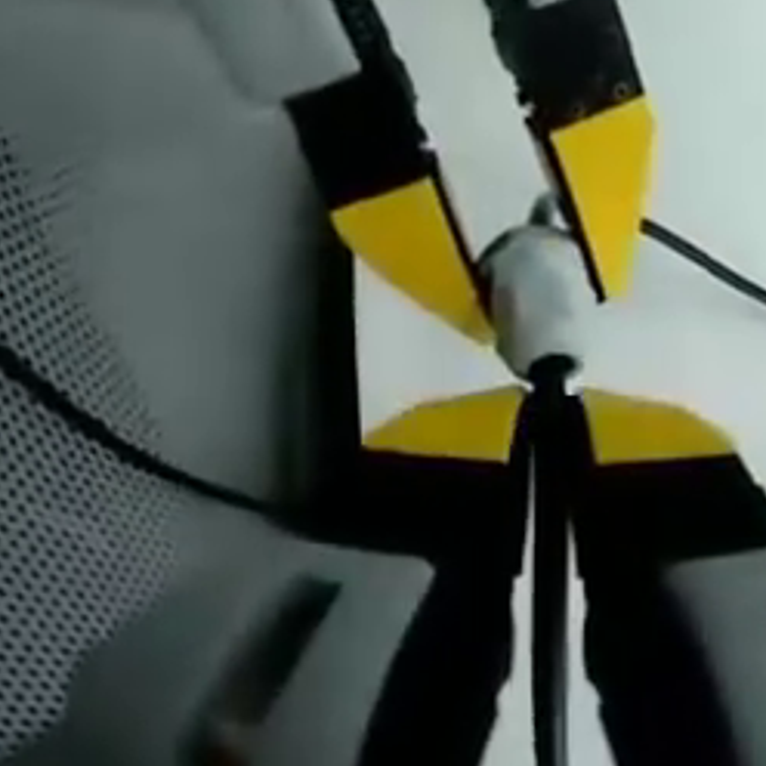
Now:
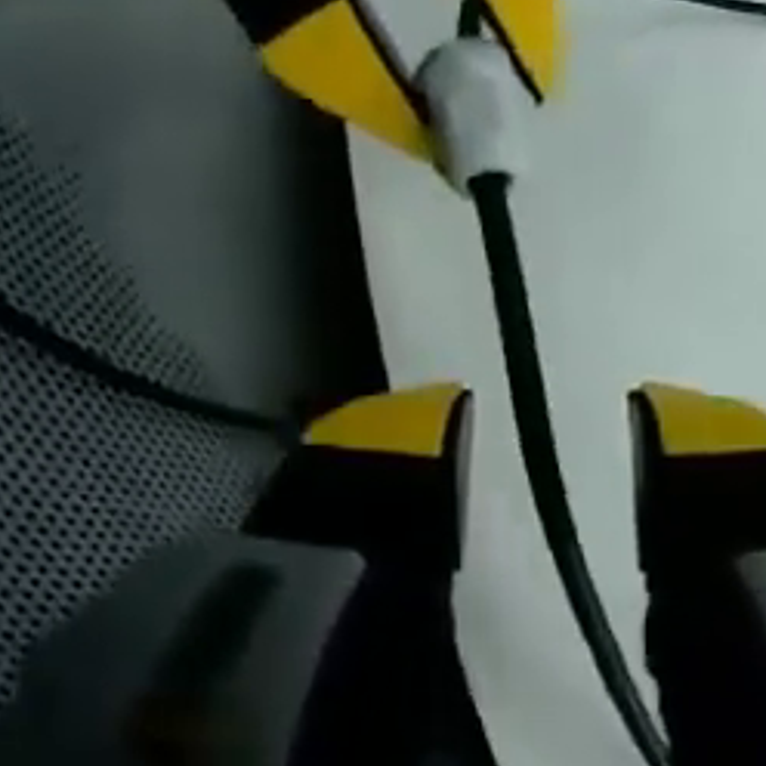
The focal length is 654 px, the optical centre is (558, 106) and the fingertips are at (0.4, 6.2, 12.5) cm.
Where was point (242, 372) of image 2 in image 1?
[207, 432]
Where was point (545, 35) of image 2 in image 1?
[622, 252]
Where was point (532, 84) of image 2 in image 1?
[599, 285]
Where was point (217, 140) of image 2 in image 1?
[212, 188]
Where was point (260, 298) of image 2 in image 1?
[235, 364]
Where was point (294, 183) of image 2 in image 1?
[282, 257]
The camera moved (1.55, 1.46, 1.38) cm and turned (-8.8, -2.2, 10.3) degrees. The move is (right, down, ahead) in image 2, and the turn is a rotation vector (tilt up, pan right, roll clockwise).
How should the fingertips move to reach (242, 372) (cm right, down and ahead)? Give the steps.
Same point in image 1: (207, 432)
Lens distortion: too large to triangulate
Depth: about 19.3 cm
Right of the camera: about -10.9 cm
Down from the camera: about 9.2 cm
Offset = (right, down, depth) - fingertips = (-10.9, 9.2, 19.3) - (0.4, 6.2, 12.5) = (-11.3, 3.0, 6.8) cm
Between the fingers? no
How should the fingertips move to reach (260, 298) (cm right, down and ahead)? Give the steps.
Same point in image 1: (235, 364)
Lens distortion: too large to triangulate
Depth: about 21.4 cm
Right of the camera: about -10.9 cm
Down from the camera: about 7.0 cm
Offset = (right, down, depth) - fingertips = (-10.9, 7.0, 21.4) - (0.4, 6.2, 12.5) = (-11.3, 0.8, 8.9) cm
Between the fingers? no
